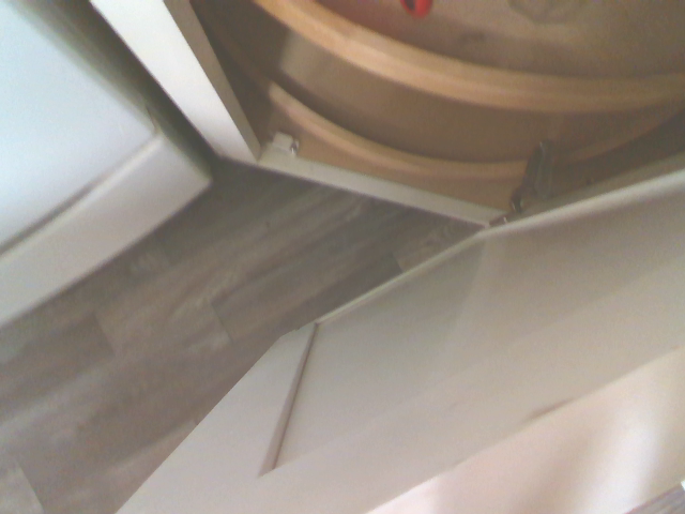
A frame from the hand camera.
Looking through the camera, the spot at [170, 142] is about 62.1 centimeters away.
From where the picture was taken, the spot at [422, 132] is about 76.8 centimeters away.
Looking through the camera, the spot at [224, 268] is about 89.0 centimeters away.
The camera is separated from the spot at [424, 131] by 76.7 centimeters.
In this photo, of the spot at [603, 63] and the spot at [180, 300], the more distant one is the spot at [180, 300].
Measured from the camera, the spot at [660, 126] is 75.6 centimeters away.
